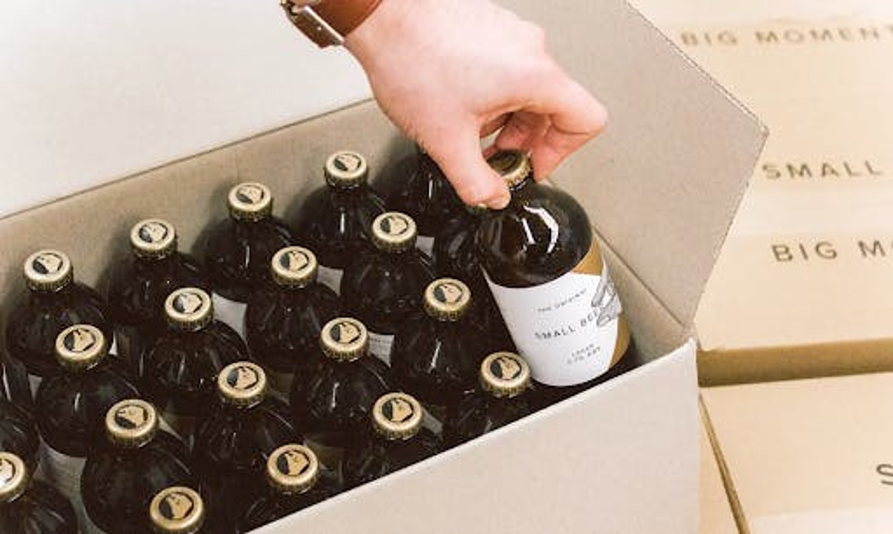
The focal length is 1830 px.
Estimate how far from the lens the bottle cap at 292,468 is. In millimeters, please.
1047mm.
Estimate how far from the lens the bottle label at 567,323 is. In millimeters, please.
1041mm.
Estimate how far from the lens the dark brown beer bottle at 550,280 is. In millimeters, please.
1045mm.
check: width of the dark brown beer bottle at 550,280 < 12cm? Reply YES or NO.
YES.
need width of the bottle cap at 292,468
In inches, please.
1.1in.
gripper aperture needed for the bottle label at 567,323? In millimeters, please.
66mm.
